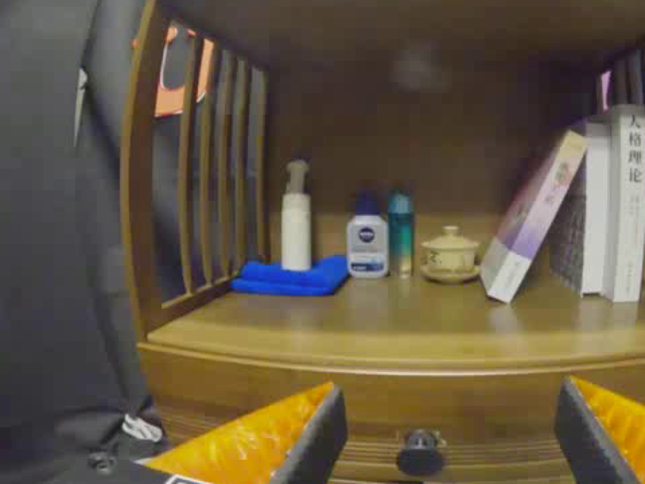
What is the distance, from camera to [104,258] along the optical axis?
116.2cm

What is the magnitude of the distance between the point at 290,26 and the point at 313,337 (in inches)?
15.56

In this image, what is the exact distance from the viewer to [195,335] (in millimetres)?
411

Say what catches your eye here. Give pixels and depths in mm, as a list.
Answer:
- little lidded cup [450, 255]: 570 mm
- countertop [416, 333]: 398 mm
- drawer [422, 428]: 330 mm
- small white bottle [369, 243]: 631 mm
- folded blue cloth [291, 277]: 567 mm
- white pump bottle [296, 219]: 651 mm

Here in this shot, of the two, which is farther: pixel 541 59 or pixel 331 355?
pixel 541 59

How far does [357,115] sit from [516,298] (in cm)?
39.6

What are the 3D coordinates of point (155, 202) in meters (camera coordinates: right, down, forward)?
(-0.462, -0.109, 1.109)

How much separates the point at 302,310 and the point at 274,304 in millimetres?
48

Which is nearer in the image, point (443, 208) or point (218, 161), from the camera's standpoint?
point (218, 161)

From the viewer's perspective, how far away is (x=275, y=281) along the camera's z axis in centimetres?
56.9

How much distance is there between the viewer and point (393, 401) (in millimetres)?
333

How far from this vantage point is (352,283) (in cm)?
61.6

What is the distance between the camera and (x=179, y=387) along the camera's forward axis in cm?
38.8

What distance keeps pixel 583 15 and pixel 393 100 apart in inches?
13.34

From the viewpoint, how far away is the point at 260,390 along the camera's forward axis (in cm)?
36.4

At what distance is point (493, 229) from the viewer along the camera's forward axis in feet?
2.056

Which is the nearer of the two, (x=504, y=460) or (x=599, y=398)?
(x=599, y=398)

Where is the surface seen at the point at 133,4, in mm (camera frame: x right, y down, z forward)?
(-677, -805, 1072)
